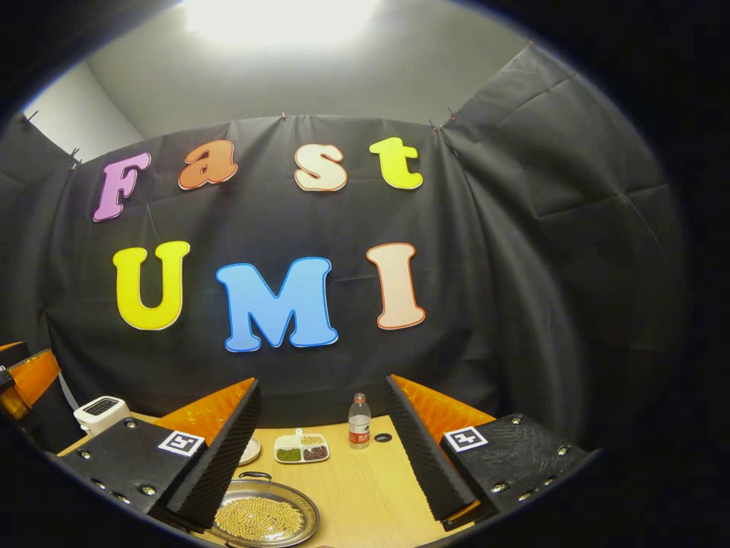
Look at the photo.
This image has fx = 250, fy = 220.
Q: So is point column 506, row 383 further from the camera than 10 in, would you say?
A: Yes.
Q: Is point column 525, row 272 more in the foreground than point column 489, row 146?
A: Yes.
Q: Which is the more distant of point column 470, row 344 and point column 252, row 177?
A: point column 470, row 344
